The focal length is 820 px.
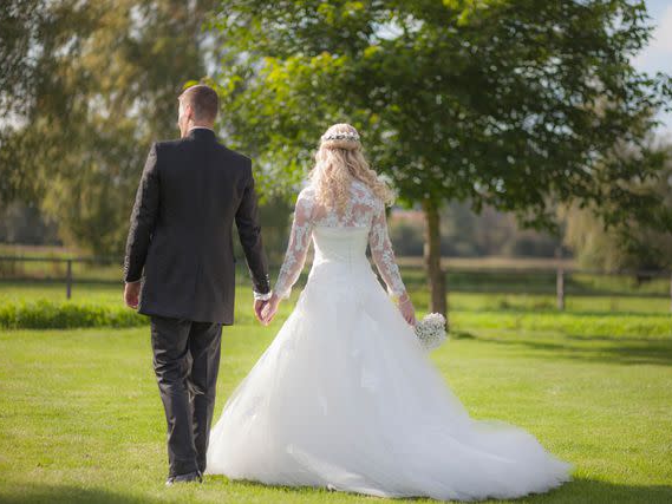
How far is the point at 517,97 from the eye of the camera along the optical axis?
14.2 metres

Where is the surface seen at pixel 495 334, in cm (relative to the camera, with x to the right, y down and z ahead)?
(327, 169, 1682)

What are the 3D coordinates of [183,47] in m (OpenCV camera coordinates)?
(-5.03, -6.75, 27.24)

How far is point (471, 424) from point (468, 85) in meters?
10.2

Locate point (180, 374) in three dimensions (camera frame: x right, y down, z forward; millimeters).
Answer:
(-888, 700, 4699)

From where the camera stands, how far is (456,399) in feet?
16.8

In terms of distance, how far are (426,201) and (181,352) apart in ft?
35.2

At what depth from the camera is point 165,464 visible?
5244 mm

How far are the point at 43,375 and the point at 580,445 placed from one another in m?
5.70

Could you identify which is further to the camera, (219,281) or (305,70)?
(305,70)

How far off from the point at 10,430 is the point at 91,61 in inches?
845

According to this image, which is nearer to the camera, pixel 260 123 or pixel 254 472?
pixel 254 472

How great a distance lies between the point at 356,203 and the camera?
521 cm

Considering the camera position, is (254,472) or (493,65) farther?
(493,65)

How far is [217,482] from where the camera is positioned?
476cm

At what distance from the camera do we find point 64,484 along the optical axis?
15.0ft

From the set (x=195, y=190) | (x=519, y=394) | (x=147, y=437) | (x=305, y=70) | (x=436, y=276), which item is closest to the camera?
(x=195, y=190)

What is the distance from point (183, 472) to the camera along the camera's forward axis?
4.64 m

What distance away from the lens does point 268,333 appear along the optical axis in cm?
1534

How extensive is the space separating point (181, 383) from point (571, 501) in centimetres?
227

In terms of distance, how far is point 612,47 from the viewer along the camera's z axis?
47.1 feet

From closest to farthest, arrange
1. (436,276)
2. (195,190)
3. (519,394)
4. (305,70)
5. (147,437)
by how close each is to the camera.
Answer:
1. (195,190)
2. (147,437)
3. (519,394)
4. (305,70)
5. (436,276)

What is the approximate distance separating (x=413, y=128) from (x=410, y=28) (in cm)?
186
